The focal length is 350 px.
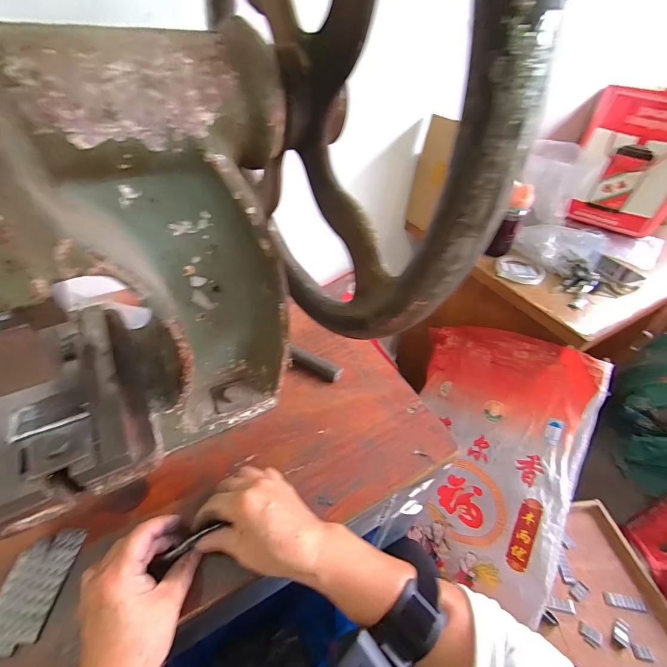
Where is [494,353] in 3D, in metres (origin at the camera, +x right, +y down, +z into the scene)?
(0.347, 0.043, 0.751)

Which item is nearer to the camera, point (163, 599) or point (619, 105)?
point (163, 599)

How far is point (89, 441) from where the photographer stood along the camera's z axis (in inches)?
11.39

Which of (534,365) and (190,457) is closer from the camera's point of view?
(190,457)

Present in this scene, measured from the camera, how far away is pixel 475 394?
2.546ft

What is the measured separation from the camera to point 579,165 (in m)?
0.745

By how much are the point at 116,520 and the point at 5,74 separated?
357 millimetres

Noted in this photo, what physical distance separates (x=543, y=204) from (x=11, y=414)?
1010 mm

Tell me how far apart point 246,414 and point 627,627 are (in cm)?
94.1

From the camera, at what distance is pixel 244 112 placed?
9.62 inches

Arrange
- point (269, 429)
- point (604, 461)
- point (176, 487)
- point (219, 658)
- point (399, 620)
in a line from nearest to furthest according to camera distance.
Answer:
point (399, 620) < point (176, 487) < point (269, 429) < point (219, 658) < point (604, 461)

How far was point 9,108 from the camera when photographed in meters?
0.182

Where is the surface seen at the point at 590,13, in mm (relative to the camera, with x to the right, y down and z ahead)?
(881, -1098, 1194)

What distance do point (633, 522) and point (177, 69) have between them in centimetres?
139.1

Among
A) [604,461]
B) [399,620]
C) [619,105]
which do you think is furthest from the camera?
[604,461]

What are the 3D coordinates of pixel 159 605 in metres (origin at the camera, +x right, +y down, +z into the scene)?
(-0.130, 0.204, 0.260)

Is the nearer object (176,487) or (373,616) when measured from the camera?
(373,616)

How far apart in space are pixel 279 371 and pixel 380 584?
22.9cm

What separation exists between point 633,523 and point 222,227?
4.299 ft

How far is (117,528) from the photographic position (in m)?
0.334

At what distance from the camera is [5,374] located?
0.249 metres

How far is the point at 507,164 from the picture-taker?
156 mm

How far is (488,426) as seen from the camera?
0.737m
